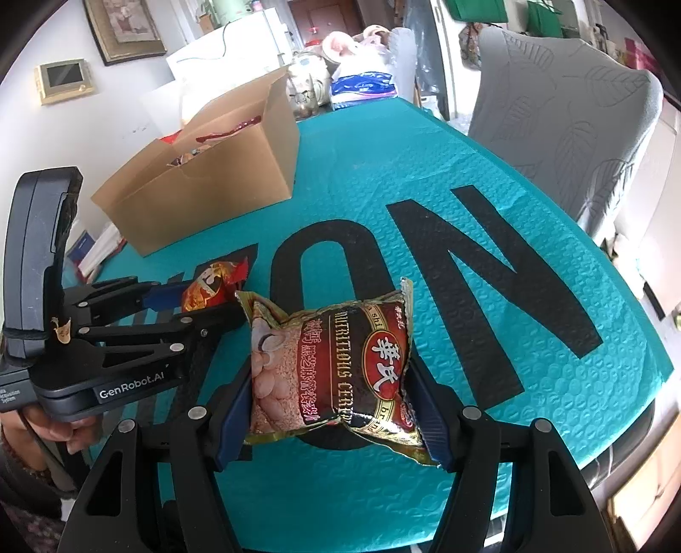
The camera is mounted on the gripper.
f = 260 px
Is distance camera to point (296, 225) smaller than 400 mm? Reply YES or NO. Answer: YES
Check if the larger cereal packet located at (332, 366) is closer to camera than point (295, 176). Reply YES or NO. Answer: YES
Depth-wise, point (539, 357) or point (381, 270): which comes first? Reply in plain English. Answer: Should be point (539, 357).
Find the distance between point (381, 270) and point (139, 328). Give it in millimeters. Reply in plain English. Answer: Close to 147 mm.
What depth would a depth sensor at the camera report for point (355, 264)? Give it in millimeters. Reply in plain English. Answer: Its depth is about 176 mm.
Is it the case that point (139, 328) is closer to the camera than point (261, 239)? Reply YES or NO. Answer: YES
